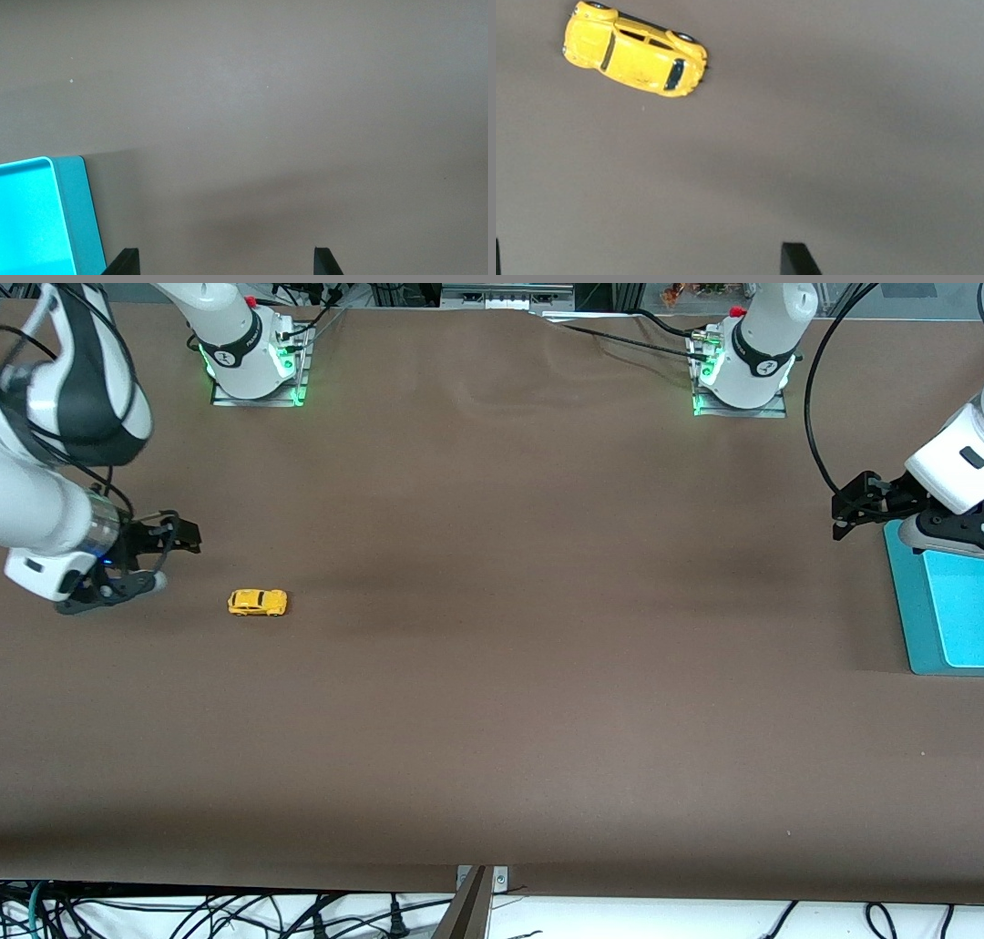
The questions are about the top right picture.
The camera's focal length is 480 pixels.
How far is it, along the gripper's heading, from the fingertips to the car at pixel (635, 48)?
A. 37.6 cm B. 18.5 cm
B
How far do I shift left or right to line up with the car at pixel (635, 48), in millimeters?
15 mm to the left
